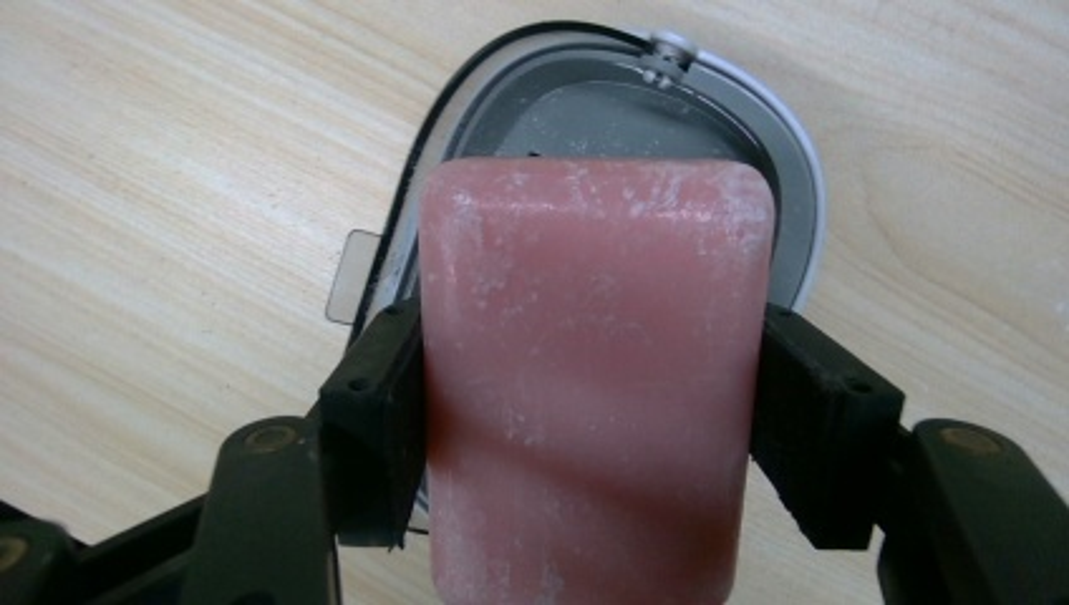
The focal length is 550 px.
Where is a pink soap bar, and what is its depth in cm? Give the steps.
Location: (596, 258)
Edge pixels: (429, 381), (752, 381)
Apparent size = 752 - 429 = 323 px
Real size ≈ 4.6 cm
Depth = focal length × real size / apparent size = 550 × 4.6 / 323 = 7.8 cm
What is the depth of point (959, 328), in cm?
15.7
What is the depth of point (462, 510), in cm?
8.2
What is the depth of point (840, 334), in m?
0.16
